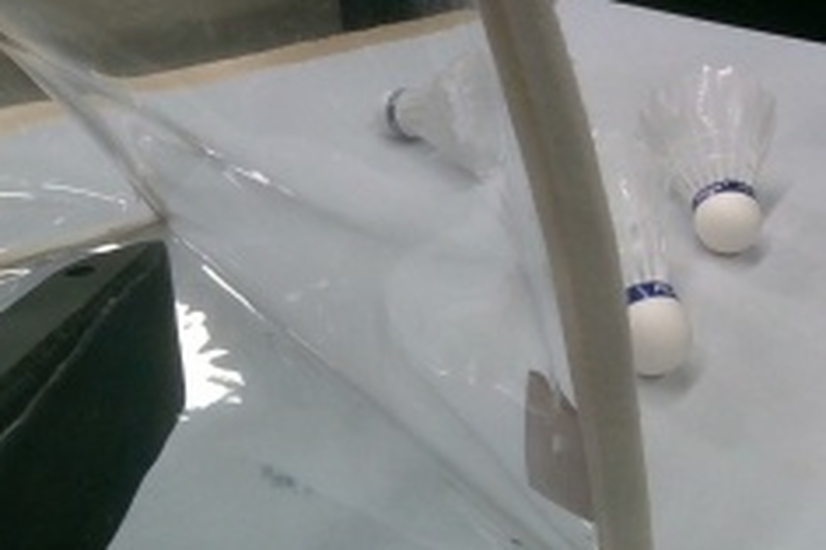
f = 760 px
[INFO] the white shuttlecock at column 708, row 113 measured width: 5 centimetres
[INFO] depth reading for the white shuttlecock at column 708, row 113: 32 centimetres
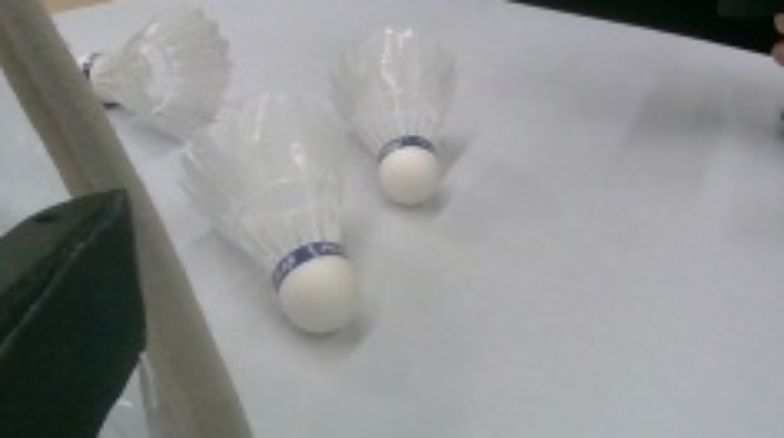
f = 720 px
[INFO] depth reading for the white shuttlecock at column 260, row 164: 25 centimetres
